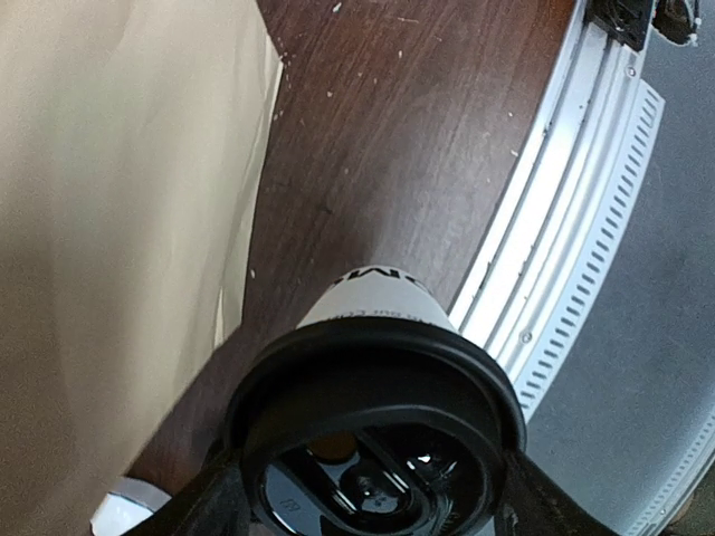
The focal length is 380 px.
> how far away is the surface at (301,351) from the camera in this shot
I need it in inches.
3.4 in
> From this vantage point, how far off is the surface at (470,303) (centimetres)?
29.9 cm
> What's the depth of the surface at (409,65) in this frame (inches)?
10.1 in
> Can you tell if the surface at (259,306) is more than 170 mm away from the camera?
yes
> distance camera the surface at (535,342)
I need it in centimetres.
30.8 cm
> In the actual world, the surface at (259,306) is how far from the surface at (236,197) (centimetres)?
10.8 cm
